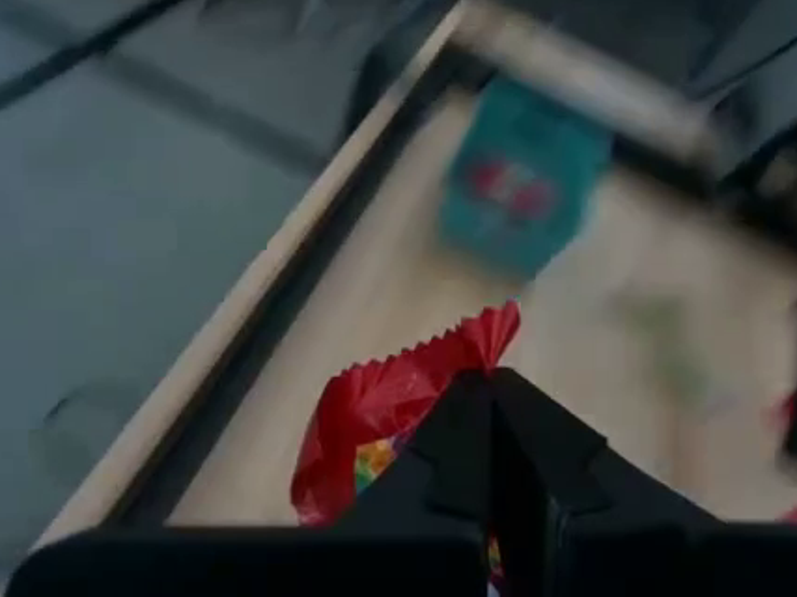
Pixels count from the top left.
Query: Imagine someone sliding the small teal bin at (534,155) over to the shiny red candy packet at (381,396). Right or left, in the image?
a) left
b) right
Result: a) left
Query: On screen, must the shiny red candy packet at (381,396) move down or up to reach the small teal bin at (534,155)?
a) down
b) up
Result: b) up
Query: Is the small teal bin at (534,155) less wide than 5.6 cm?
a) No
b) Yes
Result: a) No
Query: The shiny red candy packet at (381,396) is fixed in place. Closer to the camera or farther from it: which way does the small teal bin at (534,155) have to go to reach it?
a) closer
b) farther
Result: a) closer
